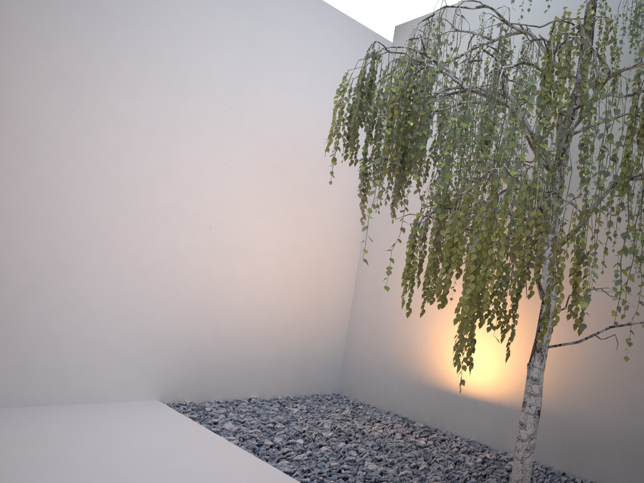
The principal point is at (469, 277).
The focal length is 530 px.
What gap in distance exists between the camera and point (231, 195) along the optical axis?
152 inches

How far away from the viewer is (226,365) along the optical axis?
3.93 meters

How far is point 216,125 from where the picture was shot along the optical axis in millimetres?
3744

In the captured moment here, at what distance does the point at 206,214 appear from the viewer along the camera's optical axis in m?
3.74

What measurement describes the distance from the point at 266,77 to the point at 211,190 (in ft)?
3.17

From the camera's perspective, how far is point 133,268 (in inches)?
135

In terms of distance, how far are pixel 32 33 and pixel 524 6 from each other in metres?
3.05

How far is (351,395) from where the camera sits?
458cm

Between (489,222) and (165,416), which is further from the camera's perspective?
(165,416)

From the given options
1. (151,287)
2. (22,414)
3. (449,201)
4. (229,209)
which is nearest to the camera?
(449,201)

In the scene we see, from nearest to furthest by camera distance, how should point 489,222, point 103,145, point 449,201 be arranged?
point 489,222 → point 449,201 → point 103,145

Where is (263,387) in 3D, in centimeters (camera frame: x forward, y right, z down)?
(417, -161, 87)

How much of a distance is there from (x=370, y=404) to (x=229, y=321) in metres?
1.31

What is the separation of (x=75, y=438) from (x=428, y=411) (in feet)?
7.02

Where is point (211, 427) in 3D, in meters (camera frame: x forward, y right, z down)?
(3.20, -1.55, 0.91)

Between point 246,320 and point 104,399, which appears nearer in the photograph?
point 104,399

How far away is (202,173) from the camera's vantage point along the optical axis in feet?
12.1

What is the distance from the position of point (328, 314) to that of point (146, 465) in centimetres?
224

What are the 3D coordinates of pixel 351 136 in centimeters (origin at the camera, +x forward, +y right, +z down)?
(231, -53, -62)

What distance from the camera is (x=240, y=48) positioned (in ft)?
12.6

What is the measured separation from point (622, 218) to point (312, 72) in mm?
2801

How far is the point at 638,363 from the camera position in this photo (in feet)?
9.83
